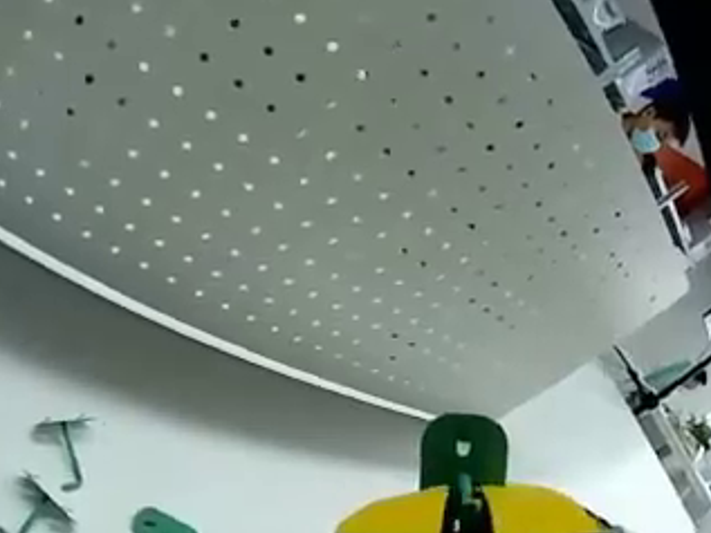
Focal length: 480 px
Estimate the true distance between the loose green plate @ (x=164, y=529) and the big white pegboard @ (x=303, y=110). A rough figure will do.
0.28 metres
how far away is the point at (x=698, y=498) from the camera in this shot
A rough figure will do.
2.45 metres
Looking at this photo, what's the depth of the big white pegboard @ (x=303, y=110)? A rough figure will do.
0.27 metres
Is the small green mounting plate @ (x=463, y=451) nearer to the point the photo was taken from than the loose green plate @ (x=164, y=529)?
Yep
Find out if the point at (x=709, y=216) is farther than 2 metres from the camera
Yep
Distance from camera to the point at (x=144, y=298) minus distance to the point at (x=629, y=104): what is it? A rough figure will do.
-2.26 metres
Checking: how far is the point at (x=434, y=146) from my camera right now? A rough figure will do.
0.31 metres
